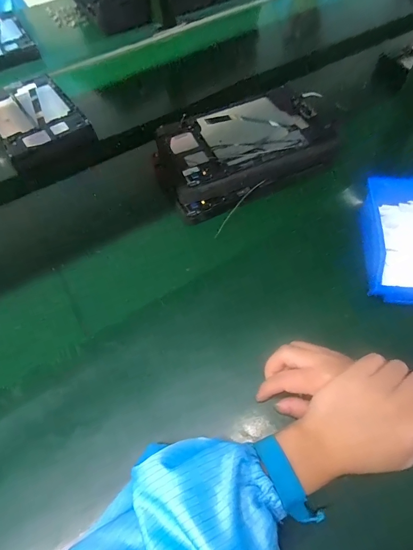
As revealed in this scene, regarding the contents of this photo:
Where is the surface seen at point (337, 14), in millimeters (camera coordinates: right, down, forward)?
(460, -913, 1126)

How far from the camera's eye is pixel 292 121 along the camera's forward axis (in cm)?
50.5

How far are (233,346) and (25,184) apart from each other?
1.648 feet

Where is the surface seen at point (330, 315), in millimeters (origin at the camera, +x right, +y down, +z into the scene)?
(260, 84, 676)

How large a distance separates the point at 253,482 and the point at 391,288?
0.816 feet

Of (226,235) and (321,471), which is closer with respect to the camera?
(321,471)

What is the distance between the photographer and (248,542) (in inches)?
8.98

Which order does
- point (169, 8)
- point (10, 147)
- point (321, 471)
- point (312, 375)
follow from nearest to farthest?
1. point (321, 471)
2. point (312, 375)
3. point (10, 147)
4. point (169, 8)

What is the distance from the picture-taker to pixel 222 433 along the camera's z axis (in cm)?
67.3

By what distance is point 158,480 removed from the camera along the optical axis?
0.247 m

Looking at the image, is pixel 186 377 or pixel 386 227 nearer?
pixel 386 227

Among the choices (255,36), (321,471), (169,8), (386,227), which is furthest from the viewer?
(255,36)

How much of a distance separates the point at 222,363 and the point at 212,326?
0.278 ft

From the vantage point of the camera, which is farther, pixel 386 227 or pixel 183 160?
pixel 183 160

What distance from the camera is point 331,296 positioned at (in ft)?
2.181

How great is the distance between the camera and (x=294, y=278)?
2.116ft

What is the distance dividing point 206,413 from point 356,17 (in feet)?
4.342

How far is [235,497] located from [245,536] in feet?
0.082

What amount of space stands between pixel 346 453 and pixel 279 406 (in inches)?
3.08

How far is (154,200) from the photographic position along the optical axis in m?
0.623

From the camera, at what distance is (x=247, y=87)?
26.19 inches

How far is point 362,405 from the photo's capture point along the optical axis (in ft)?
0.872

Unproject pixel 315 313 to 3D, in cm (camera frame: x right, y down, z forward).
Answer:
(22.9, 8.1, 67.4)
